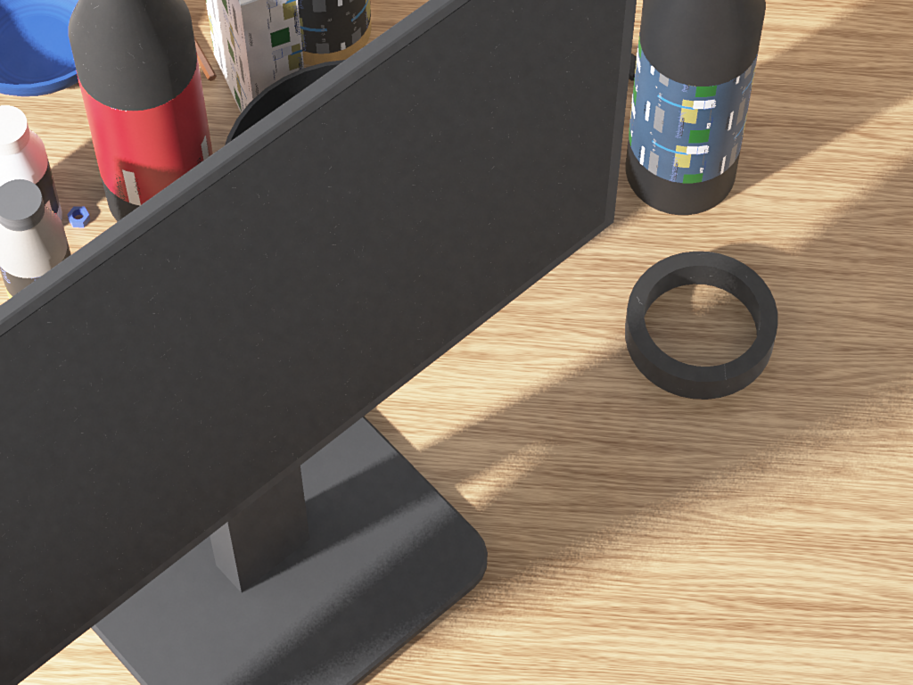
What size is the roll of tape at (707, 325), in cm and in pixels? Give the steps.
Real size ≈ 9.7 cm
Endpoints: (627, 311), (775, 338)
Size in pixels = √((775 - 627)² + (338 - 311)²) = 150 px
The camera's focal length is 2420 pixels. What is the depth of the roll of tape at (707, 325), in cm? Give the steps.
Distance from the camera = focal length × real size / size in pixels = 2420 × 9.7 / 150 = 156.5 cm
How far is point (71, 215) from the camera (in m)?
1.637
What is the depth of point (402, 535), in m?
1.517
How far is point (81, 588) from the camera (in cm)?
130.6
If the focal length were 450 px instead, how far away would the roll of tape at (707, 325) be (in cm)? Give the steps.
Distance from the camera = focal length × real size / size in pixels = 450 × 9.7 / 150 = 29.1 cm
